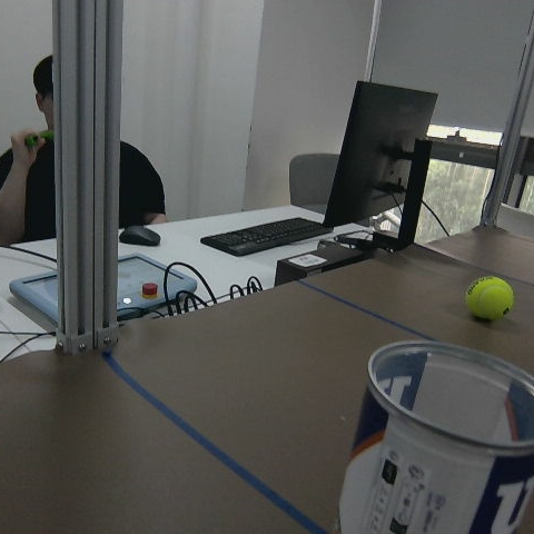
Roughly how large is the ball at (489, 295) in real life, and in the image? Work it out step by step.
Real span ≈ 6.7 cm
Opposite edges: (489, 276), (489, 319)
Span in pixels = 319 − 276 = 43 px
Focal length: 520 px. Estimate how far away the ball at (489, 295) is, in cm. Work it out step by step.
Depth = focal length × real span / span in pixels = 520 × 6.7 / 43 = 81.0 cm
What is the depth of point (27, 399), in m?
0.518
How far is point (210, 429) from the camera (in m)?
0.501
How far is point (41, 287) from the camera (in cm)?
96.4
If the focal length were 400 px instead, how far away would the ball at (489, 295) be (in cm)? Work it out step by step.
Depth = focal length × real span / span in pixels = 400 × 6.7 / 43 = 62.3 cm
